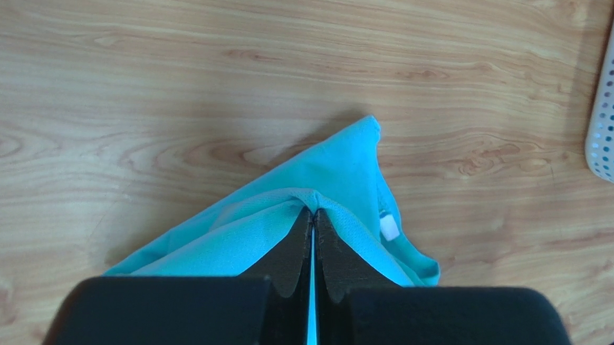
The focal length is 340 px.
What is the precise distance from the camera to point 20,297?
21.5 cm

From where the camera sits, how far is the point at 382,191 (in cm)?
28.4

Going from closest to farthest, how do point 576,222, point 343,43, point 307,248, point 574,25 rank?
point 307,248, point 343,43, point 574,25, point 576,222

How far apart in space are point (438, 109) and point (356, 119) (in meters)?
0.08

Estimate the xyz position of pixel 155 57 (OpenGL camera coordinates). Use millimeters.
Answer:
(-92, 70, -209)

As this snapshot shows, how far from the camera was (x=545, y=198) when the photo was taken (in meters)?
0.39

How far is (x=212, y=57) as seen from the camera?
0.723 feet

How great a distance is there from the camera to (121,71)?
0.20m

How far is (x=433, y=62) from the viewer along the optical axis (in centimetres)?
28.3

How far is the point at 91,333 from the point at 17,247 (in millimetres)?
237

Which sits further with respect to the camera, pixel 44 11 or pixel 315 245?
pixel 44 11

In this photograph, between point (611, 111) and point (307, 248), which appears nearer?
point (307, 248)

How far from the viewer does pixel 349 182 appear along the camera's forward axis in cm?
25.3

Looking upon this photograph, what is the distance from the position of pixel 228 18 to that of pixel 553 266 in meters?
0.48

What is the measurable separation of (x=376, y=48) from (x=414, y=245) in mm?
186

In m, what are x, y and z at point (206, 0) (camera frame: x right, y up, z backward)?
(-0.062, 0.106, -0.211)

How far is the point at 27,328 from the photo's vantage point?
0.724 feet

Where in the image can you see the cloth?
[286, 224]
